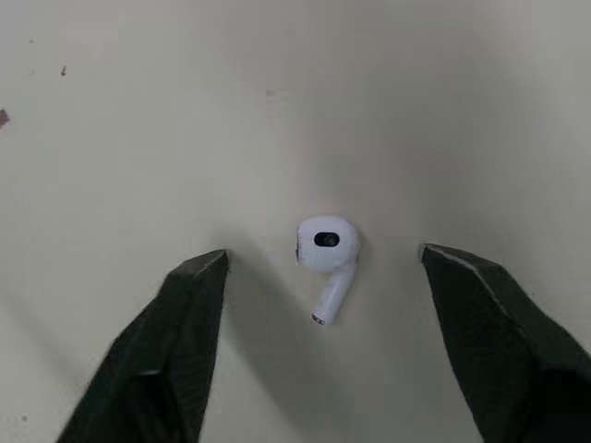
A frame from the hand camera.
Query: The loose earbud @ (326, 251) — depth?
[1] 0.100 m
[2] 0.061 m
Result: [1]
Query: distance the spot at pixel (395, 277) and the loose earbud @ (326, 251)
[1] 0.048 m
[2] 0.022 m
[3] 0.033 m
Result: [2]
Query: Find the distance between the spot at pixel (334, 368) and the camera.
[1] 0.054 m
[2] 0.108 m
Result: [2]
